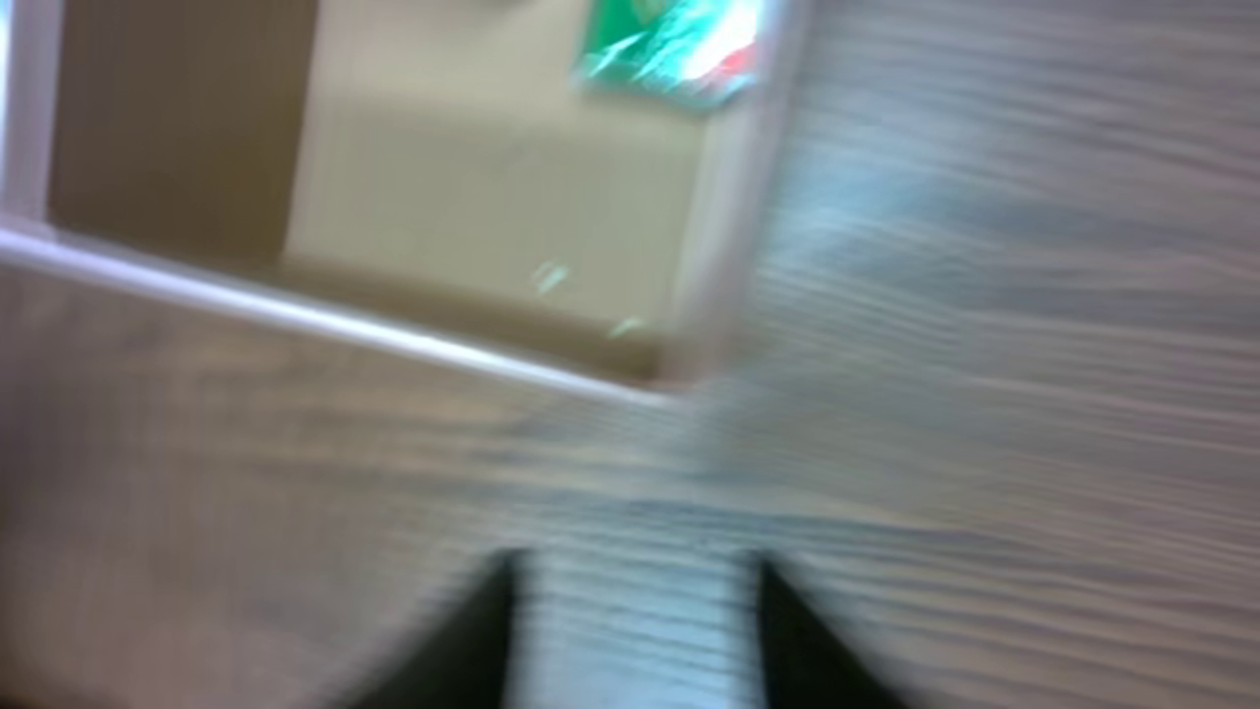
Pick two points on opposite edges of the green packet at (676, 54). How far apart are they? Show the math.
Actual size ≈ 5.5 cm
Opposite edges: (581, 54), (755, 54)
Size in the image = 755 - 581 = 174 px
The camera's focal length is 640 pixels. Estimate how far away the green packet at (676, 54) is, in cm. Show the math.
Depth = focal length * actual size / size in the image = 640 * 5.5 / 174 = 20.2 cm
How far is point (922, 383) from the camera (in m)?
0.21
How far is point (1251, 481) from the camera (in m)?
0.20
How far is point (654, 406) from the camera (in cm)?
23.5
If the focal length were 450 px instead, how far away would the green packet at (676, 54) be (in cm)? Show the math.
Depth = focal length * actual size / size in the image = 450 * 5.5 / 174 = 14.2 cm
